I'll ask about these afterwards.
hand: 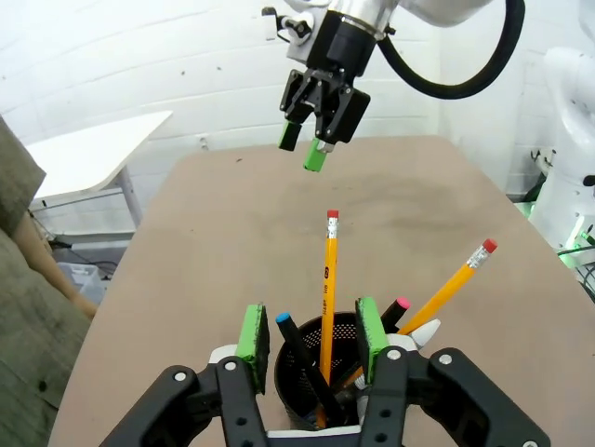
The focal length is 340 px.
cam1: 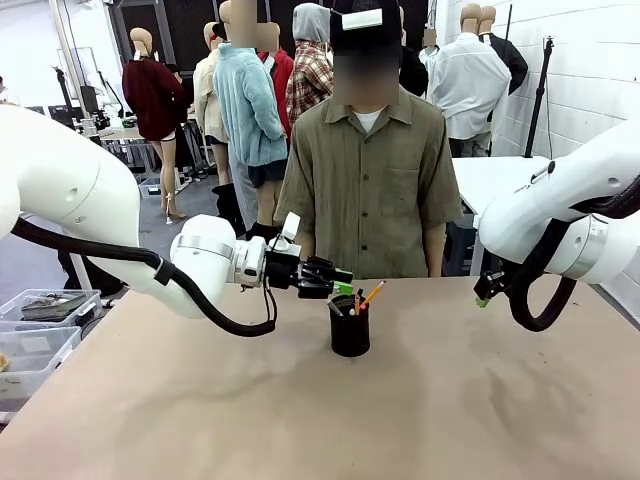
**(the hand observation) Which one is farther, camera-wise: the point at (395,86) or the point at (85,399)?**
point at (395,86)

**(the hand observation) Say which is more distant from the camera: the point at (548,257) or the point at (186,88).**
point at (186,88)

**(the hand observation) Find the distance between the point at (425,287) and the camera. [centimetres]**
34.2

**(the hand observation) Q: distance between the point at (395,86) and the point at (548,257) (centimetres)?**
128.1

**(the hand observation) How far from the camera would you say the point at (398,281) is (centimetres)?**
35.3

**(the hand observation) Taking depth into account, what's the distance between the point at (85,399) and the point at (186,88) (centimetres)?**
145.1

